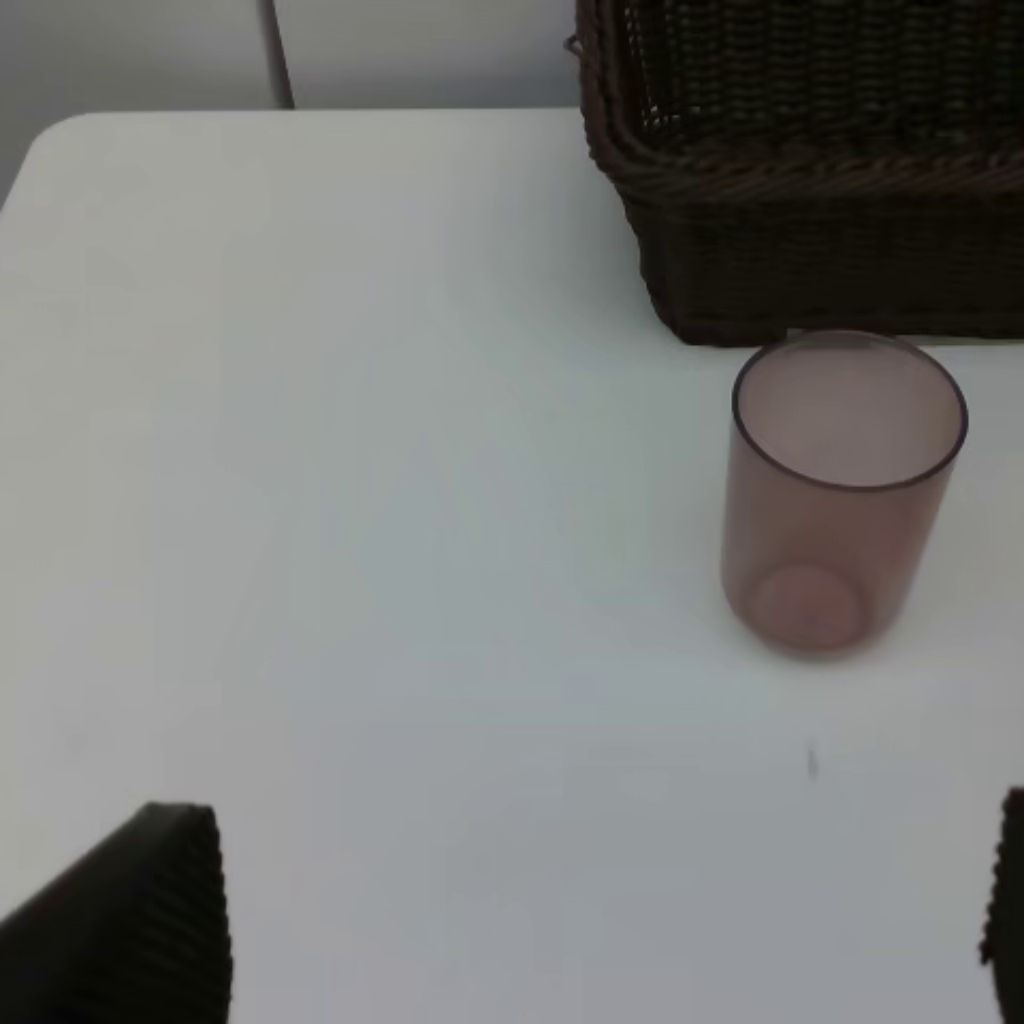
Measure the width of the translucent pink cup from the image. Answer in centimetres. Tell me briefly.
My estimate is 6.3 cm.

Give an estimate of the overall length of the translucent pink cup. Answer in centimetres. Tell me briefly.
It measures roughly 10.4 cm.

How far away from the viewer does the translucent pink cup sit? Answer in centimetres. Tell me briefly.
40.7 cm from the camera.

